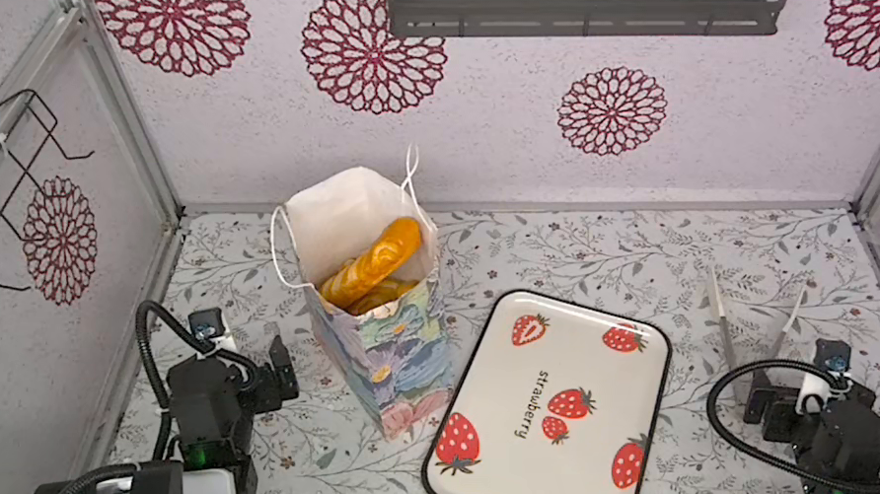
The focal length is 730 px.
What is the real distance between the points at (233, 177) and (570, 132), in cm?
57.2
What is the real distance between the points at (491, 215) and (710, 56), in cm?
42.1
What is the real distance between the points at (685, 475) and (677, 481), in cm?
1.4
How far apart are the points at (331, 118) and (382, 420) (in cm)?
49.1
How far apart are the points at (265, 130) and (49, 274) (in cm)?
37.8
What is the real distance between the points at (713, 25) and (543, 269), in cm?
44.0
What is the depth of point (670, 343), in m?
1.06
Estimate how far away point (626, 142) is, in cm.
120.1
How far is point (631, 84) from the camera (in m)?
1.11
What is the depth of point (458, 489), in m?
0.93
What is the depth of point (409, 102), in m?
1.13
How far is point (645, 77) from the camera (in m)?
1.10
